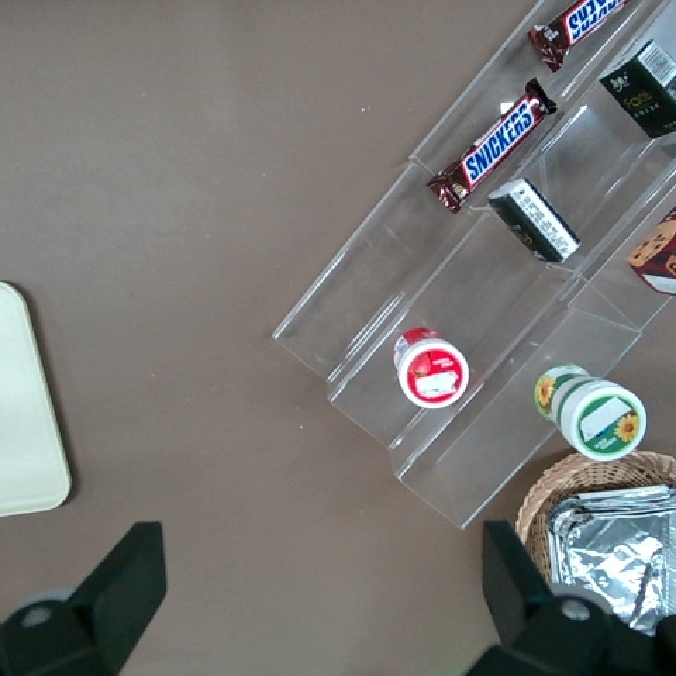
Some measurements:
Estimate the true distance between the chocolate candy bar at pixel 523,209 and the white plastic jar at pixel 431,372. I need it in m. The chocolate candy bar at pixel 523,209 and the white plastic jar at pixel 431,372 are 0.143 metres apart.
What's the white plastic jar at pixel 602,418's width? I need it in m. The white plastic jar at pixel 602,418 measures 0.051 metres across.
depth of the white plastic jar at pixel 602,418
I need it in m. The white plastic jar at pixel 602,418 appears at a camera distance of 0.375 metres.
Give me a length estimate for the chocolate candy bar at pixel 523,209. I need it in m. Measured along its longest side, the chocolate candy bar at pixel 523,209 is about 0.076 metres.
